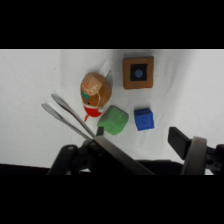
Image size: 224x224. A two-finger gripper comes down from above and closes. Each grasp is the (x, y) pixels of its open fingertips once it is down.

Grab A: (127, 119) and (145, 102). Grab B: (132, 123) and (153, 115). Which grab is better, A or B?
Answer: B

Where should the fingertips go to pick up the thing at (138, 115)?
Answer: [[131, 120], [154, 116]]

